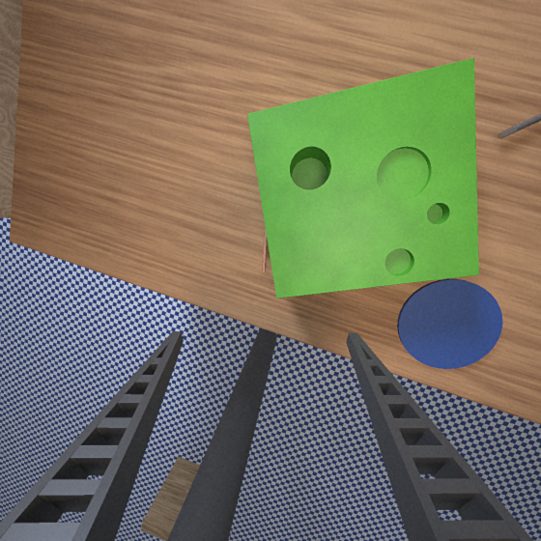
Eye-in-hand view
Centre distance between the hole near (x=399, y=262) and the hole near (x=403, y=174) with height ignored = 64 mm
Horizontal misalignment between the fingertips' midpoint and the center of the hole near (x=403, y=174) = 125 mm
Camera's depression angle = 77°
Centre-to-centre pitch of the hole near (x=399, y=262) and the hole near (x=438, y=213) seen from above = 43 mm
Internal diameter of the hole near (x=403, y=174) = 37 mm
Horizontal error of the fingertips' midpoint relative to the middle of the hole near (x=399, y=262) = 94 mm
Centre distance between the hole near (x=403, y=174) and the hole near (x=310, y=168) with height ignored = 67 mm
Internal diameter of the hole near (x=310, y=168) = 31 mm
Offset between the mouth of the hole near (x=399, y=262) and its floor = 7 mm
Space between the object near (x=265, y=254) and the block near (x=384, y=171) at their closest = 5 mm
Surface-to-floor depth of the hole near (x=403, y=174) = 4 mm
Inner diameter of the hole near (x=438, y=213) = 15 mm
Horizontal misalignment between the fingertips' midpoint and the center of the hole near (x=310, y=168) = 98 mm
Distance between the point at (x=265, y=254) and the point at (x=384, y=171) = 125 mm
